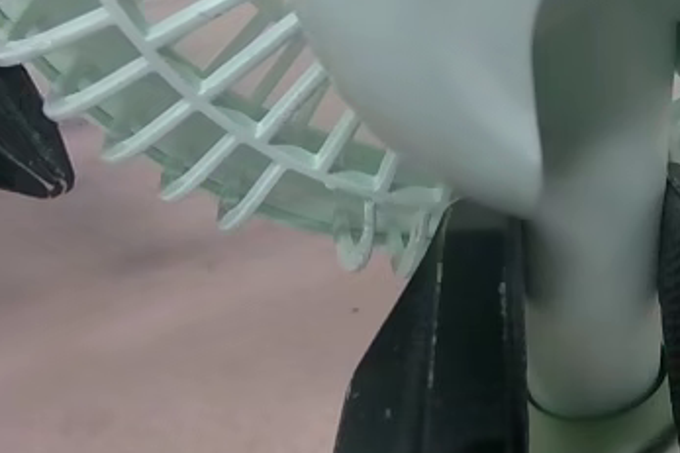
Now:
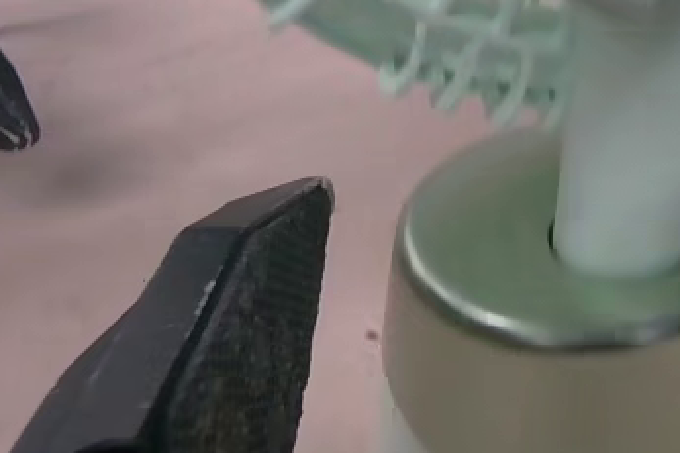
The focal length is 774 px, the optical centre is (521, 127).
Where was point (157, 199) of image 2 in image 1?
[175, 313]
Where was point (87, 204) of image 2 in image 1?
[106, 319]
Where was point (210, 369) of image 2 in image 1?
on the gripper
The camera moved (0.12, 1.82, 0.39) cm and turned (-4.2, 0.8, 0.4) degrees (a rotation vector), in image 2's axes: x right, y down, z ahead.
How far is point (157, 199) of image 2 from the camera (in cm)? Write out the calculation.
Match in image 1: (175, 313)
Lens distortion: small
With the camera's turn undone = (175, 313) rotated by (4.2, -0.8, -0.4) degrees = (168, 257)
Shift in y = 257 − 199 = 58 px
Pixels from centre = 257 − 127 = 130 px
Depth = (focal length × move down − pixels from centre × move ahead) / shift = (774 × 1.82 − 130 × 0.39) / 58 = (1408.68 − 50.7) / 58 = 1357.98 / 58 = 23.4 cm
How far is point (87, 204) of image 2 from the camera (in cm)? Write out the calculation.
Match in image 1: (106, 319)
Lens distortion: small
With the camera's turn undone = (106, 319) rotated by (4.2, -0.8, -0.4) degrees = (100, 264)
Shift in y = 264 − 204 = 60 px
Pixels from centre = 264 − 127 = 137 px
Depth = (focal length × move down − pixels from centre × move ahead) / shift = (774 × 1.82 − 137 × 0.39) / 60 = (1408.68 − 53.43) / 60 = 1355.25 / 60 = 22.6 cm
